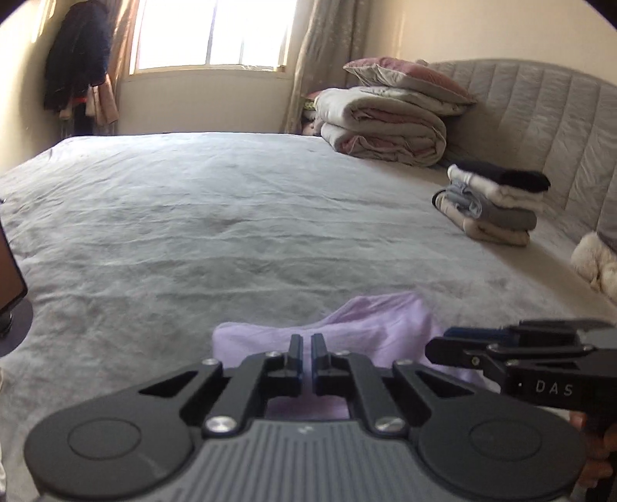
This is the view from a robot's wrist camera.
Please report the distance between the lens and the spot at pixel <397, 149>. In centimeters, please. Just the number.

107.2

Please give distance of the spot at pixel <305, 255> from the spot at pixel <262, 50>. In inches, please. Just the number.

102.5

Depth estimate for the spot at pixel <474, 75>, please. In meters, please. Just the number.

0.977

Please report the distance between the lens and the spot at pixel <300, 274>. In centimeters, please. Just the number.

30.4

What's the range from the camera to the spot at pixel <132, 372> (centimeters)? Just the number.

16.6

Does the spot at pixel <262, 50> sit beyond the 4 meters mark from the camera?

no

